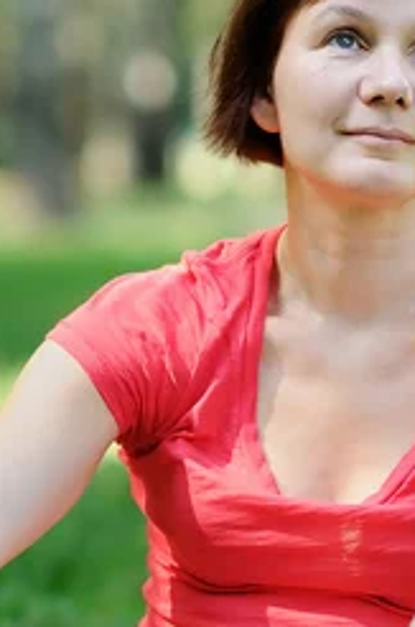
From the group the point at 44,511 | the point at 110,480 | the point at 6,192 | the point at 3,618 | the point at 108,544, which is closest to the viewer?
the point at 44,511

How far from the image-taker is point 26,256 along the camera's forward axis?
2032 cm

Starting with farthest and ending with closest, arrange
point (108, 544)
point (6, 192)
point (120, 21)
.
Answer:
point (120, 21) > point (6, 192) > point (108, 544)

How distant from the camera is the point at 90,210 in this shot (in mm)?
28898

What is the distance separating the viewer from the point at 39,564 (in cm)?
691

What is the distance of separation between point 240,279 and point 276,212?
17919mm

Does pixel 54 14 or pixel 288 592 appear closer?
pixel 288 592

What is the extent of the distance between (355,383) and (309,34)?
0.49 metres

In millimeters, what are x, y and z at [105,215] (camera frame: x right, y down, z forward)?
(-1092, -1050, 27842)

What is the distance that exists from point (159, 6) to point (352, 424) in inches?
1233

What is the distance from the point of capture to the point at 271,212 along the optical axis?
22637mm

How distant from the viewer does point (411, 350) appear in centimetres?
359

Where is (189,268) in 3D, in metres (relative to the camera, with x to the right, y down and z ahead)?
(-0.03, -0.06, 3.75)

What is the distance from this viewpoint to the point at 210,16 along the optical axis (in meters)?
46.2

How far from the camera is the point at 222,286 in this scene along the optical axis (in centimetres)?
372

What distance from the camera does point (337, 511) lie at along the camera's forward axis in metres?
3.41

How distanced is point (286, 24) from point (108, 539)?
3.80 meters

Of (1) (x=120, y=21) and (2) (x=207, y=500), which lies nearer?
(2) (x=207, y=500)

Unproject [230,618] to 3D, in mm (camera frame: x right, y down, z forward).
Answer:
(31, 414, 3508)

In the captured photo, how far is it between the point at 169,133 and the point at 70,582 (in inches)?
1204

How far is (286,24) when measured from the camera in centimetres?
370

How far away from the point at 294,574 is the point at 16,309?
11788mm

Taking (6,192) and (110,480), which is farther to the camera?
(6,192)
